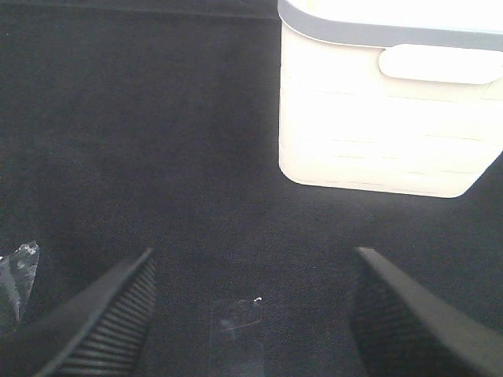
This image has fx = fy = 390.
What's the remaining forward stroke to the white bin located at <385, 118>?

235 mm.

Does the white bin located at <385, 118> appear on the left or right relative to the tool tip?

Right.

